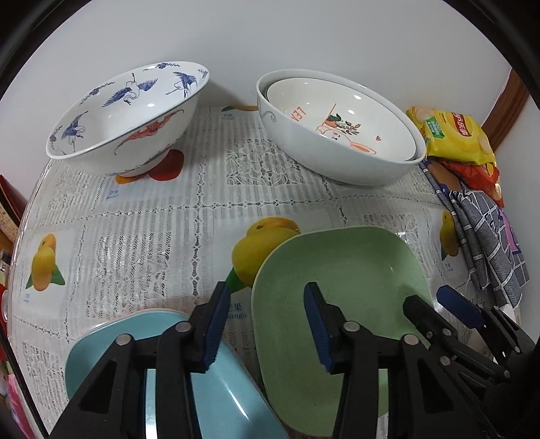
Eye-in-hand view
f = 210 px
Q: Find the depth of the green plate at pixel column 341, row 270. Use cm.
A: It's about 15cm away.
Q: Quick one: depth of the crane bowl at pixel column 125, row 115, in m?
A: 0.19m, roughly.
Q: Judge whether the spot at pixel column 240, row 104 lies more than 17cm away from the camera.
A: yes
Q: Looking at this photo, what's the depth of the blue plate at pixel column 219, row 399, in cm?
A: It's about 10cm away.
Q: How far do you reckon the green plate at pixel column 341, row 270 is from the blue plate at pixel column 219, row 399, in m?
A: I get 0.13m.
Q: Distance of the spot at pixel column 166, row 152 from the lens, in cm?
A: 19cm from the camera.
